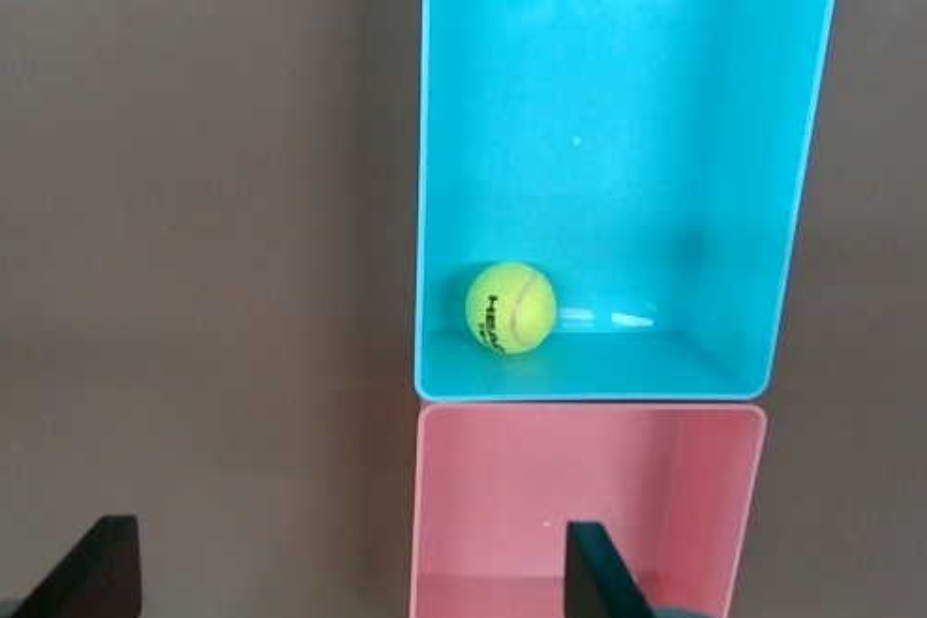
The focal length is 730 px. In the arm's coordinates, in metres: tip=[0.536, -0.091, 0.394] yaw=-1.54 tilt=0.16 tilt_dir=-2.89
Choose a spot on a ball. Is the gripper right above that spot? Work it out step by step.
Ball: pixel (509, 309)
Spot straight below the gripper: (367, 212)
Error right in the image ≈ 0.101 m
Error up in the image ≈ -0.066 m
Image right, in the arm's axes = (cos(yaw), sin(yaw)) = (cos(-1.54), sin(-1.54)) = (0.031, -1.000)
Image up, in the arm's axes = (-sin(yaw), cos(yaw)) = (1.000, 0.031)
Move = error right × image right + error up × image up = 0.101 × (0.031, -1.000) + (-0.066) × (1.000, 0.031) = (-0.063, -0.103) m
New position = tip + move = (0.536, -0.091) + (-0.063, -0.103) = (0.473, -0.194) m
Length of the move = √((-0.063)² + (-0.103)²) = 0.121 m
Lined up (within 0.02 m)? 0.121 ≥ 0.02, so no
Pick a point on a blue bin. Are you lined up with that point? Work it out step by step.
Blue bin: pixel (779, 158)
Spot straight below the gripper: (367, 212)
Error right in the image ≈ 0.268 m
Error up in the image ≈ 0.045 m
Image right, in the arm's axes = (cos(yaw), sin(yaw)) = (cos(-1.54), sin(-1.54)) = (0.031, -1.000)
Image up, in the arm's axes = (-sin(yaw), cos(yaw)) = (1.000, 0.031)
Move = error right × image right + error up × image up = 0.268 × (0.031, -1.000) + 0.045 × (1.000, 0.031) = (0.053, -0.267) m
New position = tip + move = (0.536, -0.091) + (0.053, -0.267) = (0.589, -0.358) m
Length of the move = √(0.053² + (-0.267)²) = 0.272 m
Lined up (within 0.02 m)? 0.272 ≥ 0.02, so no
